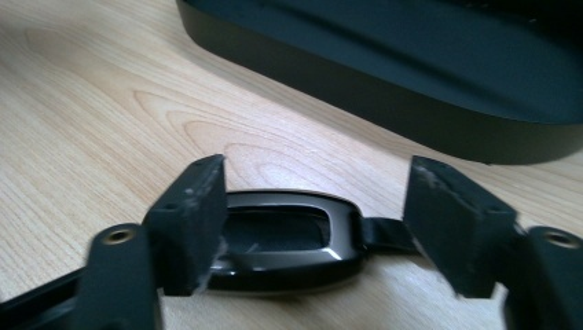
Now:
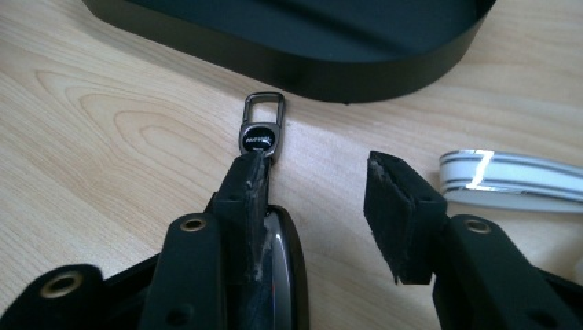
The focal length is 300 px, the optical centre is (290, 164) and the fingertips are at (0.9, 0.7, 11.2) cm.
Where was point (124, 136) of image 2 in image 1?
[237, 171]
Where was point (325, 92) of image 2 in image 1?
[461, 148]
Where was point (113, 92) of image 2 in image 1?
[221, 122]
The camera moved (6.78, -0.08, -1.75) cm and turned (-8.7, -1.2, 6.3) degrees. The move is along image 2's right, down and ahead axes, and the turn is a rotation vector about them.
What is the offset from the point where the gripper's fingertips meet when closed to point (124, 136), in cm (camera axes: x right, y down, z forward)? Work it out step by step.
Match in image 1: (237, 171)
Lens distortion: small
Corrected for the turn = (237, 171) rotated by (8.7, 1.2, -6.3) degrees = (242, 131)
Parallax in x = 242 - 124 = 118 px
Pixels from centre = 242 - 290 = -48 px
Depth = (focal length * move right - pixels from centre * move ahead) / parallax = (300 * 6.78 - (-48) * (-1.75)) / 118 = (2034 - 84) / 118 = 1950 / 118 = 16.5 cm
Right of the camera = (x - centre x) * depth / focal length = (124 - 290) * 16.5 / 300 = -9.1 cm
Down from the camera = (y - centre y) * depth / focal length = (136 - 164) * 16.5 / 300 = -1.5 cm
From the fingertips = (right, down, depth) - fingertips = (-9.1, -1.5, 16.5) - (0.9, 0.7, 11.2) = (-10.0, -2.2, 5.3) cm
Between the fingers? no
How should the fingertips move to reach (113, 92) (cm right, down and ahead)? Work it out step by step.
Match in image 1: (221, 122)
Lens distortion: small
Corrected for the turn = (221, 122) rotated by (8.7, 1.2, -6.3) degrees = (219, 82)
Parallax in x = 219 - 113 = 106 px
Pixels from centre = 219 - 290 = -71 px
Depth = (focal length * move right - pixels from centre * move ahead) / parallax = (300 * 6.78 - (-71) * (-1.75)) / 106 = (2034 - 124.25) / 106 = 1909.75 / 106 = 18.0 cm
Right of the camera: about -10.8 cm
Down from the camera: about -4.4 cm
From the fingertips = (right, down, depth) - fingertips = (-10.8, -4.4, 18.0) - (0.9, 0.7, 11.2) = (-11.7, -5.1, 6.8) cm
Between the fingers? no
